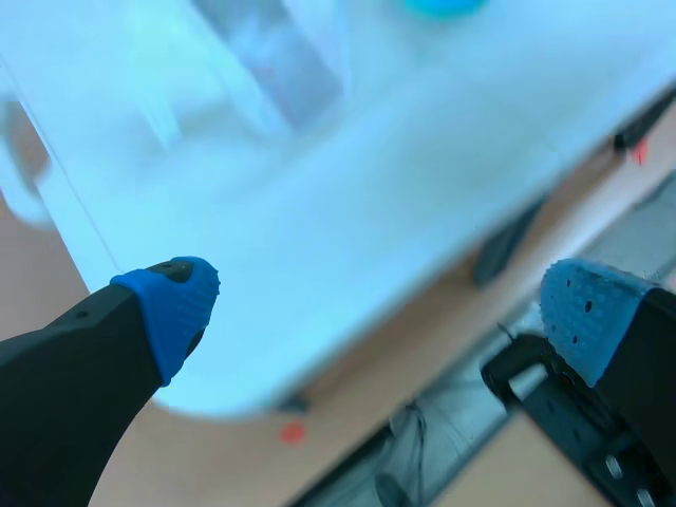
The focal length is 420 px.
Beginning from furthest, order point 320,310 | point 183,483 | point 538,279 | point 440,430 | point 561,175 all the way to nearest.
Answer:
point 440,430, point 538,279, point 183,483, point 561,175, point 320,310

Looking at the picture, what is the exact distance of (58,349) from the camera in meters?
0.065

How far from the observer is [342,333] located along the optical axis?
8.67 inches

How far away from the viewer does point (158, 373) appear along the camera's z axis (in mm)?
91

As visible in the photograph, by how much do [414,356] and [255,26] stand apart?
0.330 meters

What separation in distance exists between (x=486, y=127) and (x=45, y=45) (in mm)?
350

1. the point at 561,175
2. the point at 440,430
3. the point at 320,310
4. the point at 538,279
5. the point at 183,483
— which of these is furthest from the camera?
the point at 440,430

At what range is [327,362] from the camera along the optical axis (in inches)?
8.96

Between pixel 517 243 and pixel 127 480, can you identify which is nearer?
pixel 517 243

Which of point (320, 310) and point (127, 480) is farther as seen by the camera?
point (127, 480)

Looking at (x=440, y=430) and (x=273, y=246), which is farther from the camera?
(x=440, y=430)

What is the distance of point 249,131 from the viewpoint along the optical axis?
0.276m

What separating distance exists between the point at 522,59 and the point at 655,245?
3.729ft

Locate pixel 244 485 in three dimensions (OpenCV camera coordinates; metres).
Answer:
(-0.093, 0.216, 0.397)

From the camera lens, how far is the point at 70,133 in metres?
0.292

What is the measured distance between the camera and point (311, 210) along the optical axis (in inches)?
9.76

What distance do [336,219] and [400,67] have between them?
12.4 cm

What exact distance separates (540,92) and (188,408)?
0.280m

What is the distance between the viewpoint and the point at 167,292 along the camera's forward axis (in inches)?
3.54

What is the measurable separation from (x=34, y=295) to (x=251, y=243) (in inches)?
16.64

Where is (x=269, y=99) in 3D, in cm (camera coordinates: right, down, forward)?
(-4.9, -11.0, 28.3)

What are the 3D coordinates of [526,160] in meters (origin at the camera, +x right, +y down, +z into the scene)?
(0.110, -0.060, 0.245)

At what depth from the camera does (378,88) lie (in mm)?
279
